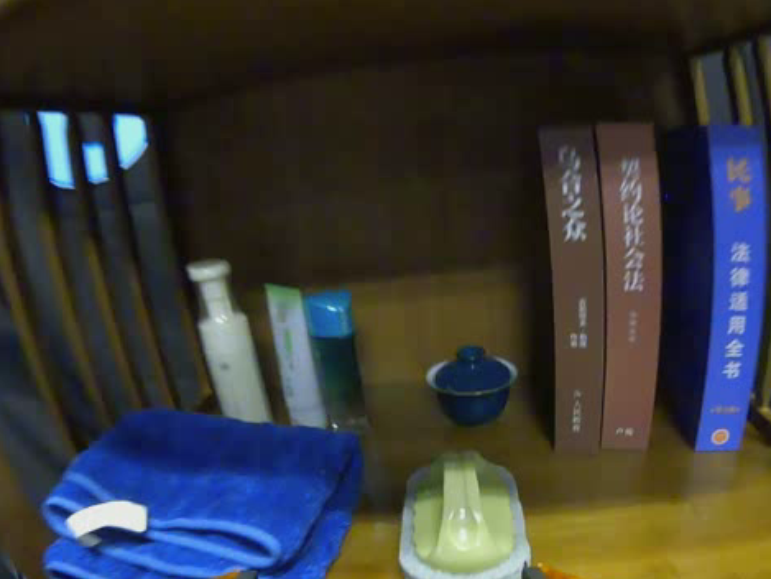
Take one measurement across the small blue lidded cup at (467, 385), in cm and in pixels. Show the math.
Physical size ≈ 6.8 cm
Endpoints: (433, 368), (505, 404)
Apparent size = √((505 - 433)² + (404 - 368)²) = 80 px
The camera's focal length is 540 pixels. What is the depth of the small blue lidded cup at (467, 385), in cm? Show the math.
Distance = focal length · physical size / apparent size = 540 · 6.8 / 80 = 45.9 cm
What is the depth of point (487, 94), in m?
0.42
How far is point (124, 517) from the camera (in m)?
0.27
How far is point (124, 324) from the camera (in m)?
0.42
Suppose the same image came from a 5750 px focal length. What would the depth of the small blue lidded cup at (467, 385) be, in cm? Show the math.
Distance = focal length · physical size / apparent size = 5750 · 6.8 / 80 = 488.8 cm
